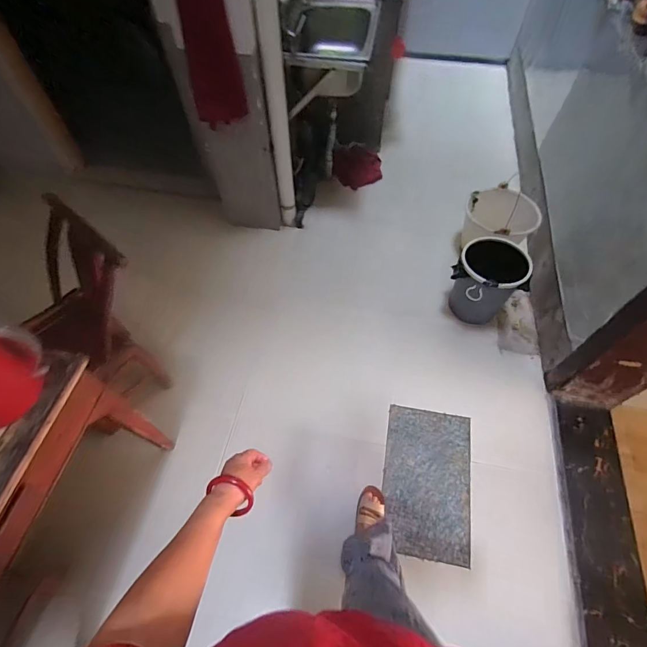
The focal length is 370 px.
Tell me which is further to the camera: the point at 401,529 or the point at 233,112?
the point at 233,112

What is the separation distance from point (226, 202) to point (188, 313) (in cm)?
56.8

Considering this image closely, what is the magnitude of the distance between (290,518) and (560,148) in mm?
1899

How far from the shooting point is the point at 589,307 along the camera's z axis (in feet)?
4.127

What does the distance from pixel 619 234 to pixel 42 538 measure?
6.428ft

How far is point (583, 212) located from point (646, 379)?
0.651 meters

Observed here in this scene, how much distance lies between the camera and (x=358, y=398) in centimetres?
150.7

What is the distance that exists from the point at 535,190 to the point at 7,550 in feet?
7.556

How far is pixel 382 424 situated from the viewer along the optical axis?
1.381m

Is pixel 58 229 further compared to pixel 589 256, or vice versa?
pixel 589 256

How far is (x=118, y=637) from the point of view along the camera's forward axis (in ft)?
1.115

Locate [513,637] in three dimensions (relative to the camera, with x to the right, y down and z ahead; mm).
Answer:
(548, 905, 1031)

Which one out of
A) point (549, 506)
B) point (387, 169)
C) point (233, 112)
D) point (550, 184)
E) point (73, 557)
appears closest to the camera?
point (73, 557)

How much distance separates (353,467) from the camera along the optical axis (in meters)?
1.337

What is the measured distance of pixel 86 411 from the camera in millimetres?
857

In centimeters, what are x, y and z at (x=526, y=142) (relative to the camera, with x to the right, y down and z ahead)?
(120.7, -107.6, 221.7)

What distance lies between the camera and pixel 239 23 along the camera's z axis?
3.943ft

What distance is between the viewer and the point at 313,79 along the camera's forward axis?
4.631 ft

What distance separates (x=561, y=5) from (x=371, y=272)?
167.6 cm

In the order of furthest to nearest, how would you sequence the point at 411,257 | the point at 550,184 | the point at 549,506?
the point at 411,257, the point at 550,184, the point at 549,506

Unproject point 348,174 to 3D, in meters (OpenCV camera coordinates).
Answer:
(0.137, -0.805, 2.039)

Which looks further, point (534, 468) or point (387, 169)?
point (387, 169)

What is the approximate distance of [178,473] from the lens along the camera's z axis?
130.1 centimetres
